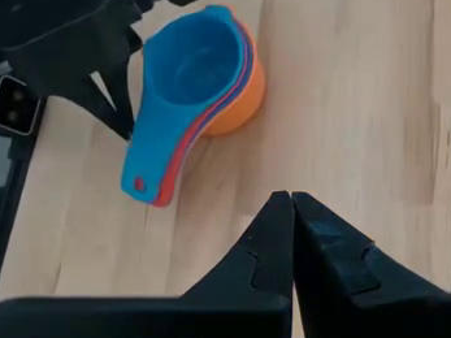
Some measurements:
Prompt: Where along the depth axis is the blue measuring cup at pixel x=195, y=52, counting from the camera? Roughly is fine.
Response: 31 centimetres

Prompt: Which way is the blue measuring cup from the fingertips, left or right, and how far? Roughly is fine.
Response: 5 centimetres to the left

